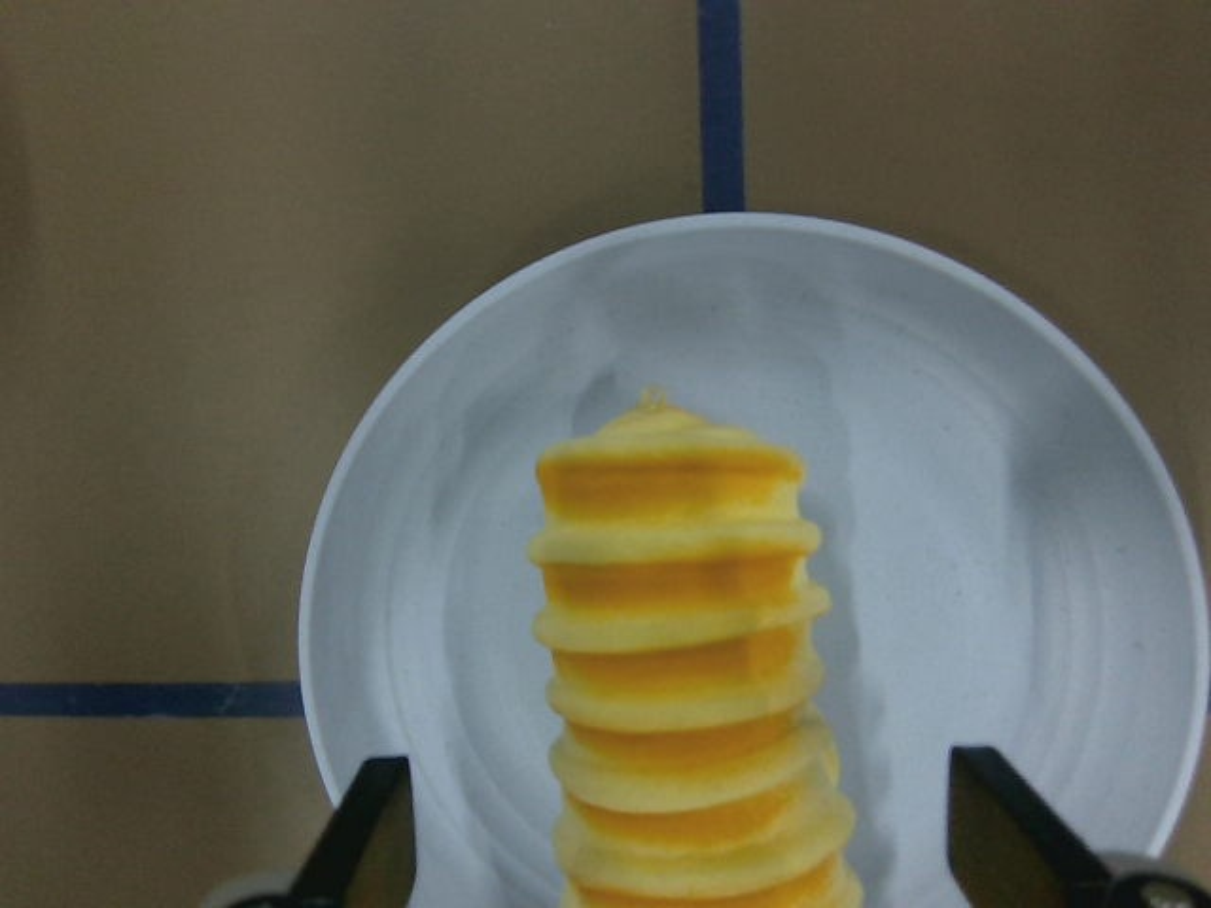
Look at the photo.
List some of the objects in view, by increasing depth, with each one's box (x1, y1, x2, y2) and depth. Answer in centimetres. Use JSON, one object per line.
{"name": "yellow spiral toy", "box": [530, 392, 863, 908], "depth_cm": 17.3}
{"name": "white plate", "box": [299, 214, 1207, 908], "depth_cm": 20.7}

